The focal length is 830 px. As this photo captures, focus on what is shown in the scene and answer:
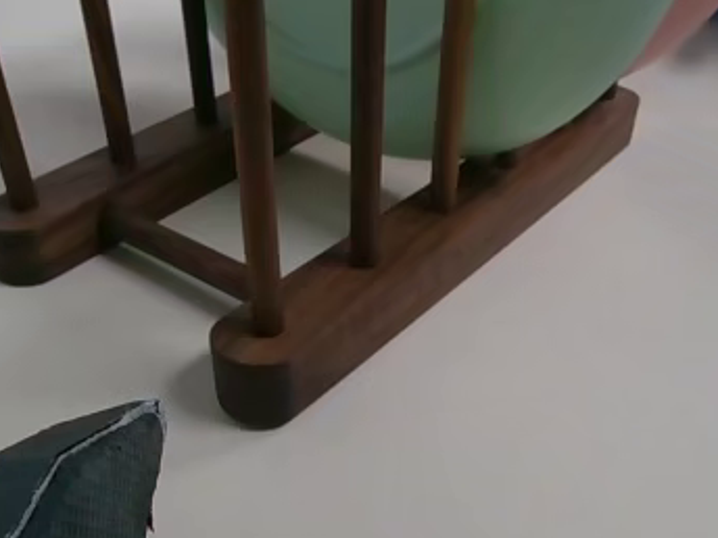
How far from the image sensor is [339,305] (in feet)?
0.721

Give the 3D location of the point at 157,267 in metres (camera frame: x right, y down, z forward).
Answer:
(-0.064, 0.000, 0.264)

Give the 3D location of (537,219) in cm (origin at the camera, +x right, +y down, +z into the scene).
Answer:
(6.3, -1.7, 29.3)

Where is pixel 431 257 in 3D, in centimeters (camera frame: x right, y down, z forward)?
(2.1, -0.3, 24.5)

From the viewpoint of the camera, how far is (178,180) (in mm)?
290

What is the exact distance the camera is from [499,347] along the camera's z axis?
236mm

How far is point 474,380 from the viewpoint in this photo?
0.733 ft

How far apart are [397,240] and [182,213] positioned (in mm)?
86

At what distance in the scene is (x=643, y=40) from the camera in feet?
0.762

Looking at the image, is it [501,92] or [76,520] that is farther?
[501,92]

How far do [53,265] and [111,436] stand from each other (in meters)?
0.184

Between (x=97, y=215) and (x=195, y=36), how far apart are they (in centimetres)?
7.3

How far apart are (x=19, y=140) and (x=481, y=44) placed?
13.8 centimetres

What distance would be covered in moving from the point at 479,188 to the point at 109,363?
12.8cm

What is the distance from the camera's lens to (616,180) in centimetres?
31.9

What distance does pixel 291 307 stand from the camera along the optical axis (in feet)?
0.714

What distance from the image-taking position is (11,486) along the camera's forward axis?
0.071m

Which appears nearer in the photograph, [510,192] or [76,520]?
[76,520]

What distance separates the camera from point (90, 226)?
0.868 feet

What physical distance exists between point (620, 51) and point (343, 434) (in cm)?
12.9
